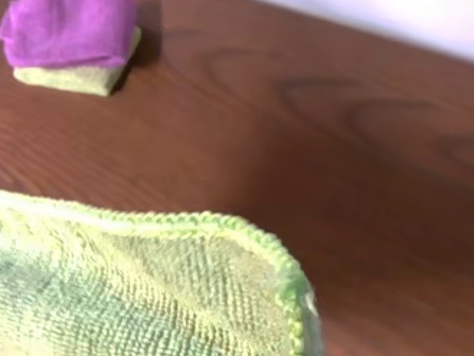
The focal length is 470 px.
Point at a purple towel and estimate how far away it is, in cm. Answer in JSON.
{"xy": [65, 29], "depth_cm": 55.8}
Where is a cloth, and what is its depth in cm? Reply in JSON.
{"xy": [84, 79], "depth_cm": 57.7}
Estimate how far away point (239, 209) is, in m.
0.514
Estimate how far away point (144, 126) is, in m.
0.572
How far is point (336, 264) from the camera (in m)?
0.472
